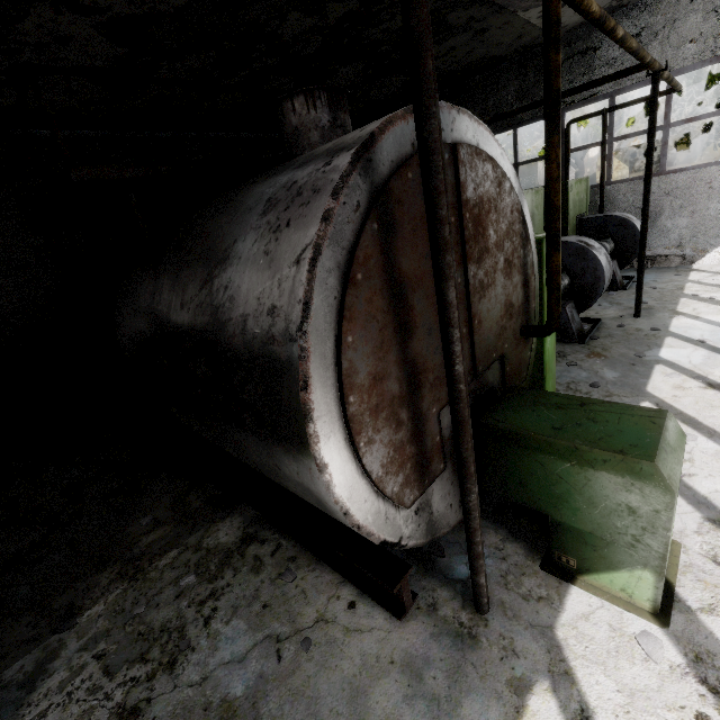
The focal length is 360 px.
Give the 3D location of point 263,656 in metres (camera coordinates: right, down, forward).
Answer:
(-0.78, 2.39, 2.91)

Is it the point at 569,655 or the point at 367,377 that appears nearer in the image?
the point at 367,377

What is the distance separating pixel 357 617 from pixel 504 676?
1.17m

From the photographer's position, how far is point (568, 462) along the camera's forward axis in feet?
8.64

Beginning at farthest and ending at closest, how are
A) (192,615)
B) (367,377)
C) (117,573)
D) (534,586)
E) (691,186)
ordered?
1. (691,186)
2. (117,573)
3. (192,615)
4. (534,586)
5. (367,377)

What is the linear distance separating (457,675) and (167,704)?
7.18ft

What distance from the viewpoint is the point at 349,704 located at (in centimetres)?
251

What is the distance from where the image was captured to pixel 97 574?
4.06 metres

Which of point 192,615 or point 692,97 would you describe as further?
point 692,97

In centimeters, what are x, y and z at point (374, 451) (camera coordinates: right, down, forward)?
(9, 61, 238)

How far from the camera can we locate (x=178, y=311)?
10.2 feet

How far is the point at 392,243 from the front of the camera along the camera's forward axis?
2.28 m

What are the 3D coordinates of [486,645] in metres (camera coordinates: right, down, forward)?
(0.94, 2.12, 2.68)

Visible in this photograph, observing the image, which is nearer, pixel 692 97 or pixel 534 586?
pixel 534 586

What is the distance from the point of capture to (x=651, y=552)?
2475mm

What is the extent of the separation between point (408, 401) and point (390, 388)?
0.80 ft

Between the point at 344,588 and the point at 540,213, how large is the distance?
848 centimetres

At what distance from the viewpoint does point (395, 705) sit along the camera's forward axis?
245cm

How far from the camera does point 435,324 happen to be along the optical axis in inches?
108

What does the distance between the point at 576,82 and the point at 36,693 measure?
1632 centimetres

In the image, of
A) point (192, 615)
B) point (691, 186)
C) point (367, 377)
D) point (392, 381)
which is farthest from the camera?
point (691, 186)

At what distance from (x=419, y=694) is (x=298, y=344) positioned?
8.39ft

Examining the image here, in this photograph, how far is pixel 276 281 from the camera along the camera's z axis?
2100 millimetres
